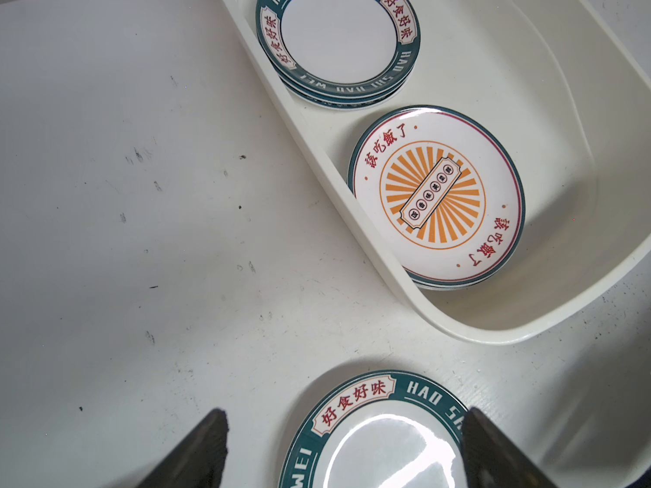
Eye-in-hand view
hand-frame displacement to the plastic bin at pixel (560, 180) ... Right by 10.1 inches, then up by 0.2 inches, then forward by 11.2 inches
